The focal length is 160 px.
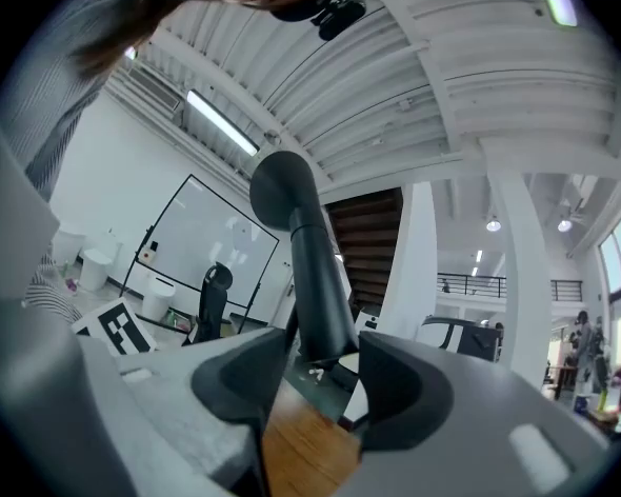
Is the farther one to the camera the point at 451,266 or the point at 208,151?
the point at 451,266

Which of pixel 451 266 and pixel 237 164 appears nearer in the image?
pixel 237 164

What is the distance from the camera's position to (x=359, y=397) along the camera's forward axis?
2.814ft

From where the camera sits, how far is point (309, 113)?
1.47 m

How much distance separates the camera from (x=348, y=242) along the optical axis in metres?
2.80

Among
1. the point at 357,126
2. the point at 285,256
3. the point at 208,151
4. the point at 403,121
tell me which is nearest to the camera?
the point at 403,121

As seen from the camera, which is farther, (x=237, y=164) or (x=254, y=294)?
(x=237, y=164)

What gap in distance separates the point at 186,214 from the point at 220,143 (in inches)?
79.40

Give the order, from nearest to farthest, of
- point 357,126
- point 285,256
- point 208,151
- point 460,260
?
point 357,126
point 208,151
point 285,256
point 460,260

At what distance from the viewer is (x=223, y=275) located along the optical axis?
1118 millimetres

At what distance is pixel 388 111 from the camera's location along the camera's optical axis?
1.14 m

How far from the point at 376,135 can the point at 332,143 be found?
1.817ft

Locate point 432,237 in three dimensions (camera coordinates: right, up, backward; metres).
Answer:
(2.114, 0.207, -2.328)

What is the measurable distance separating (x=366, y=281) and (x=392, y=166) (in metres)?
2.11

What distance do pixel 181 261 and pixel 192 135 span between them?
280.6 centimetres

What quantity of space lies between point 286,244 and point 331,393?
3123mm

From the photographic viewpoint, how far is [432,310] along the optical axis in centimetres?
285.2

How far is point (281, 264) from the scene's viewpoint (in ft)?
12.39

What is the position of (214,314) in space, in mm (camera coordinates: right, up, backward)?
(-715, -478, -1029)

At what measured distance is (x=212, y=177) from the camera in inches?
107.13

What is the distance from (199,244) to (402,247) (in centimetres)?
184.6

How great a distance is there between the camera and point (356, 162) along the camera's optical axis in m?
1.88

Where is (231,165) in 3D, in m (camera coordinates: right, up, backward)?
(-1.642, 1.693, -2.902)
